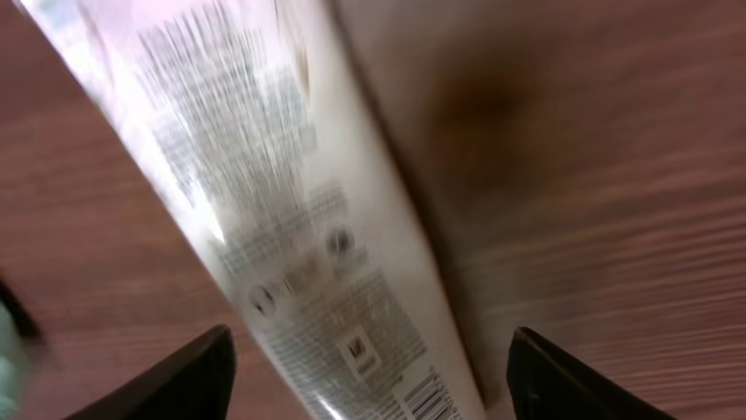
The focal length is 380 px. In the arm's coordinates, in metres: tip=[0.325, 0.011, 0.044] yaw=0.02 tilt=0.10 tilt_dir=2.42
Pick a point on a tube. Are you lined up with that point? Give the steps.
Tube: pixel (216, 77)
Spot straight below the gripper: (380, 254)
Error right in the image ≈ -0.043 m
Error up in the image ≈ 0.063 m
Image right, in the arm's axes = (cos(yaw), sin(yaw)) = (cos(0.02), sin(0.02)) = (1.000, 0.020)
Image up, in the arm's axes = (-sin(yaw), cos(yaw)) = (-0.020, 1.000)
Move = error right × image right + error up × image up = -0.043 × (1.000, 0.020) + 0.063 × (-0.020, 1.000) = (-0.044, 0.062) m
Target = tip + move = (0.325, 0.011) + (-0.044, 0.062) = (0.281, 0.073) m
Length of the move = √((-0.044)² + 0.062²) = 0.076 m
Lined up (within 0.02 m)? 0.076 ≥ 0.02, so no
